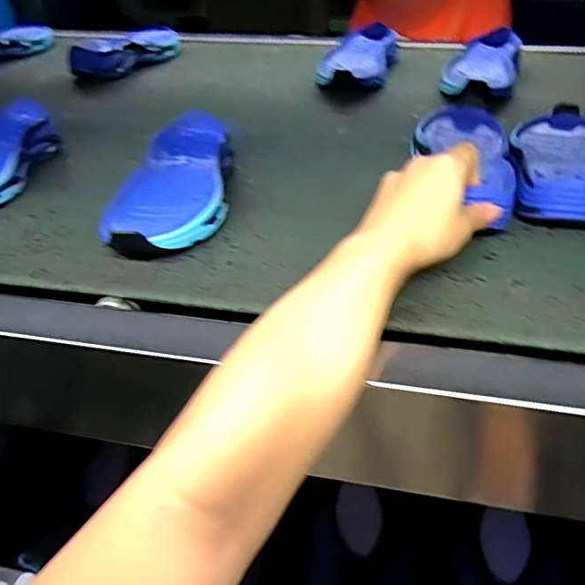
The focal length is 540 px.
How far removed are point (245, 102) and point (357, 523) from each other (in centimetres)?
56.8

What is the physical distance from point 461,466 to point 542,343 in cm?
43.5

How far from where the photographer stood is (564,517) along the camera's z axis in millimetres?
650

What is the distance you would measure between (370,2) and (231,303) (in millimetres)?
1206

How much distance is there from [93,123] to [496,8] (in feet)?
3.606

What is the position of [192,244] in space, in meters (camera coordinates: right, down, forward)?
(-0.077, -0.033, 0.435)

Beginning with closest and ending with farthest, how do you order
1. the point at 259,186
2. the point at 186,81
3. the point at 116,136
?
the point at 259,186
the point at 116,136
the point at 186,81

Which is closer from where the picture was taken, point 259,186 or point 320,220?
point 320,220

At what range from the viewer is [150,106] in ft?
2.265

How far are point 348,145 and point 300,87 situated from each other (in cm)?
18.6

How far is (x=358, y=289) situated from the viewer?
30.8 centimetres

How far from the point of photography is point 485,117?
0.593 m

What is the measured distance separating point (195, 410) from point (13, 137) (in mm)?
433

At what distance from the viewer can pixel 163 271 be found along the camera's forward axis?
41.6 cm

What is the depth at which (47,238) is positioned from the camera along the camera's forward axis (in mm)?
468

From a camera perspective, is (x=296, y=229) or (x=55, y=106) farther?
(x=55, y=106)

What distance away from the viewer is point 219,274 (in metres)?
0.408

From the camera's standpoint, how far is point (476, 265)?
406 millimetres

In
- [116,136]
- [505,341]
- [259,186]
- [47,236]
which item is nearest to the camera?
[505,341]

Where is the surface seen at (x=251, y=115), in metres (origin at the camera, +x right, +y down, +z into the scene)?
(-0.047, -0.200, 0.690)

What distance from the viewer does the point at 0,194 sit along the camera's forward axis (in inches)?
20.30

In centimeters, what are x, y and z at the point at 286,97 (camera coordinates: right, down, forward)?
(-0.6, -23.9, 74.8)
